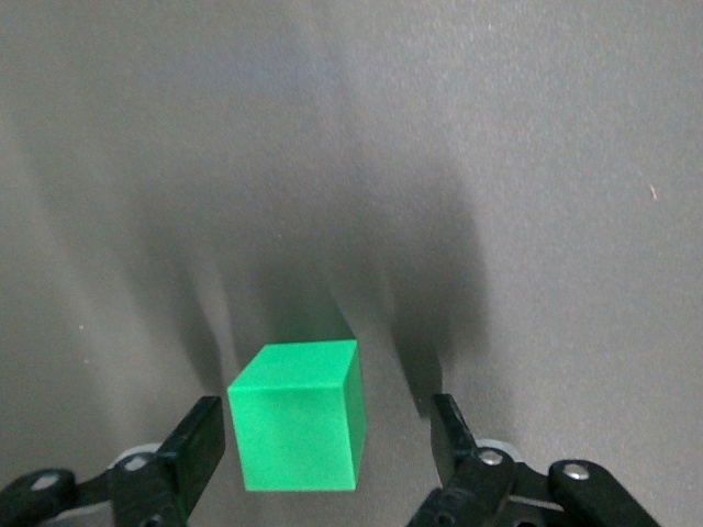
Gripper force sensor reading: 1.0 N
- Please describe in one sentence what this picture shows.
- A bright green cube rests on a plain grey surface between two black gripper fingers, with soft shadows cast across the surface.
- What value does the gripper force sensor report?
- The gripper force sensor reports 1.0 N.
- What depth would a depth sensor at the camera report for pixel (330, 145)?
- 14.1 centimeters
- Camera-to-pixel (290, 54) range?
- 13.8 centimeters
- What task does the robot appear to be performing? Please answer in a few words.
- Grasping or releasing a green cube
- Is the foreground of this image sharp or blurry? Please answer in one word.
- Sharp
